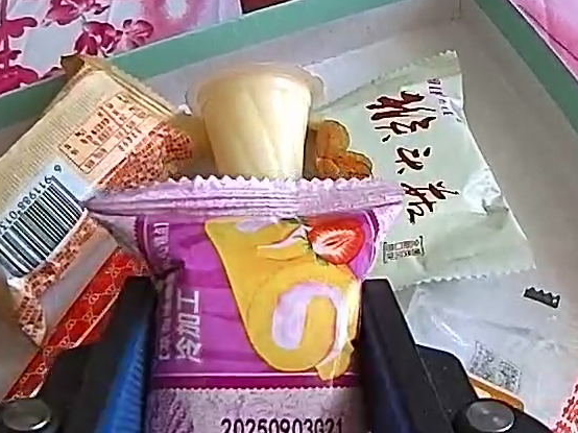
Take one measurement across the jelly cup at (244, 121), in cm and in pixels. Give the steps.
True size ≈ 3.4 cm
Edges: (202, 121), (308, 121)
Apparent size = 308 - 202 = 106 px
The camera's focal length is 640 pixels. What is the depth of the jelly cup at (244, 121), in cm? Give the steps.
Distance = focal length · true size / apparent size = 640 · 3.4 / 106 = 20.5 cm
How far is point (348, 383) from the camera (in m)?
0.095
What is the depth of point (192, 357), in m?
0.097
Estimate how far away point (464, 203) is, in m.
0.189
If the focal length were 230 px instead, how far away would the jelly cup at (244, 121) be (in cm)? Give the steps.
Distance = focal length · true size / apparent size = 230 · 3.4 / 106 = 7.4 cm
